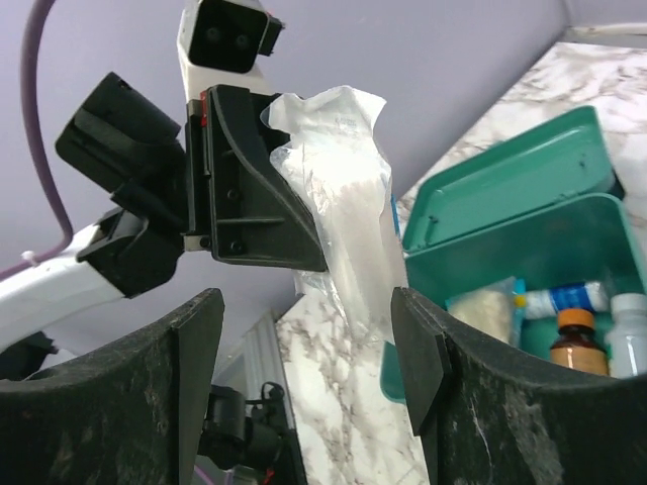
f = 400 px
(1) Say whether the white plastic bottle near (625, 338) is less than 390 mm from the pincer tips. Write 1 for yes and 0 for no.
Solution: 1
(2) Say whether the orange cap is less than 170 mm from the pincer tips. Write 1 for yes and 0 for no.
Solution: 0
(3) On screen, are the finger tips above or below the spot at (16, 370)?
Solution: above
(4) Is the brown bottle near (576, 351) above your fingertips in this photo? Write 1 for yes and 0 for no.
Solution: 0
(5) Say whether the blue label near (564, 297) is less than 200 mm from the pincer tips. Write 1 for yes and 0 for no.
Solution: 0
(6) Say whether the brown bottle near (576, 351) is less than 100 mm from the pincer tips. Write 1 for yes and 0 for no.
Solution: 0
